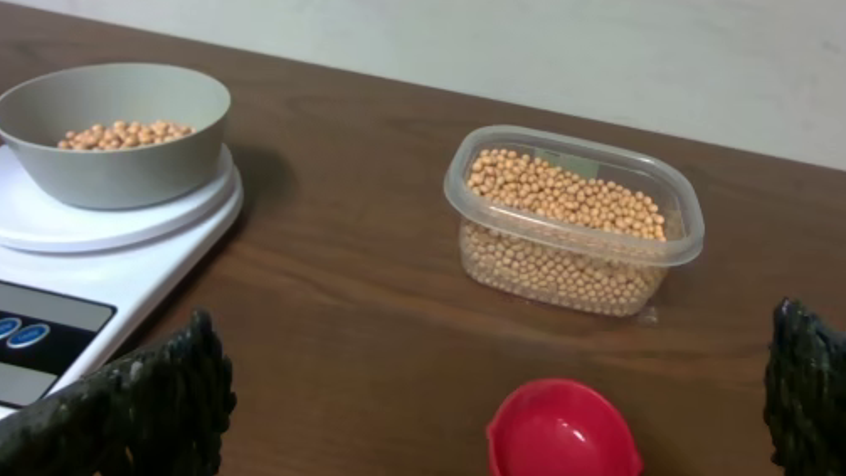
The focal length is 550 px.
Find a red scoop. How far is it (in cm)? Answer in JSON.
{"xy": [557, 431], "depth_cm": 25.4}
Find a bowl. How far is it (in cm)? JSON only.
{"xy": [79, 98], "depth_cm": 35.0}
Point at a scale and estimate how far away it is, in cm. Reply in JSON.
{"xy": [68, 269], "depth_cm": 29.3}
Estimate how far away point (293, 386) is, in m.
0.279
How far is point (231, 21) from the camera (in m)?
0.615
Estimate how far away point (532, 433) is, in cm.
25.2
